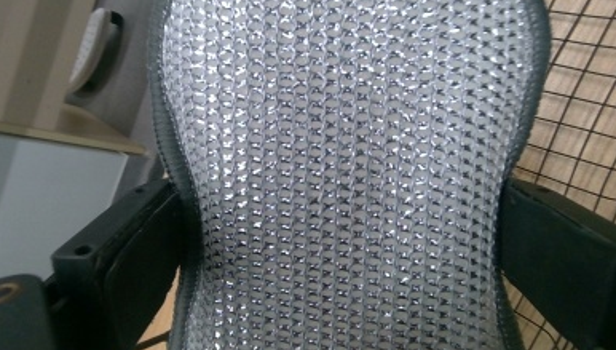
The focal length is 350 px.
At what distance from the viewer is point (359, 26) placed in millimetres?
78

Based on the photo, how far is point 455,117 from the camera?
0.083 m

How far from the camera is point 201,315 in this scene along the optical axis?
8.4 centimetres

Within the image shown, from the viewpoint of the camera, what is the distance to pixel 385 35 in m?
0.079

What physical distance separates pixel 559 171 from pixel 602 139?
21 mm

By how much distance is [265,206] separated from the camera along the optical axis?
8.1 cm

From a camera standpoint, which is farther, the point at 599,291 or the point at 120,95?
the point at 120,95

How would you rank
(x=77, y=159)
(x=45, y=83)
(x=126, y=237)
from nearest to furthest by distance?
(x=126, y=237) < (x=45, y=83) < (x=77, y=159)

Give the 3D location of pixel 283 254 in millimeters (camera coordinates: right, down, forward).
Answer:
(-6, 19, 83)

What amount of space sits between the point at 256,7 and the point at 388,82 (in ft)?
0.112

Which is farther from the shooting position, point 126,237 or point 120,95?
point 120,95

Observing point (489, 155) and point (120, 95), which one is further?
point (120, 95)

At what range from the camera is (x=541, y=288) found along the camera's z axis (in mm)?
80

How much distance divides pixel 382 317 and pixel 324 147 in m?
0.044

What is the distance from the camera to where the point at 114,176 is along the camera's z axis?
1.179 metres

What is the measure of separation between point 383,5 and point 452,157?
38 millimetres

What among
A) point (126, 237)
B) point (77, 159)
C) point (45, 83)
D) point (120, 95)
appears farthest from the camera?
point (120, 95)

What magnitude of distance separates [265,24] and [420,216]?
0.057 metres

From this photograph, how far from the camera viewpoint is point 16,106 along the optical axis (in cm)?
91.0

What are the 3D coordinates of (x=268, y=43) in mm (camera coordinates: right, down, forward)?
(-9, -29, 77)

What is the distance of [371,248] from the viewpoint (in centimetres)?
8.4

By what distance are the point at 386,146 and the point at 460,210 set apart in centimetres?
2.4

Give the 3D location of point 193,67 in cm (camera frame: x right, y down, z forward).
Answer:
(-2.6, -2.4, 7.8)
